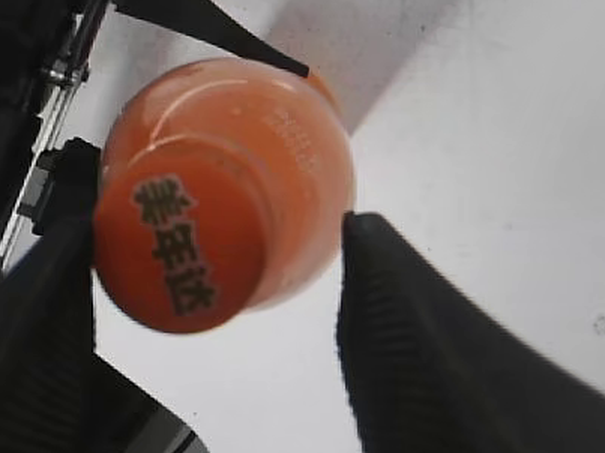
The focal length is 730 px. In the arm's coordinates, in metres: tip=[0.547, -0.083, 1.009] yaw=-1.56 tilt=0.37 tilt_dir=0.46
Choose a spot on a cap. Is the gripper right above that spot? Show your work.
Cap: at (179, 245)
Spot straight below the gripper: (220, 275)
Offset right in the picture ≈ -0.006 m
Offset up in the picture ≈ 0.005 m
Picture right, in the arm's axes = (cos(yaw), sin(yaw)) = (cos(-1.56), sin(-1.56)) = (0.011, -1.000)
Picture up, in the arm's axes = (-sin(yaw), cos(yaw)) = (1.000, 0.011)
Move = offset right * picture right + offset up * picture up = -0.006 * (0.011, -1.000) + 0.005 * (1.000, 0.011) = (0.005, 0.006) m
Goal = tip + move = (0.547, -0.083) + (0.005, 0.006) = (0.552, -0.077) m
Distance to move = sqrt(0.005^2 + 0.006^2) = 0.008 m
Lined up (within 0.02 m)? 0.008 < 0.02, so yes
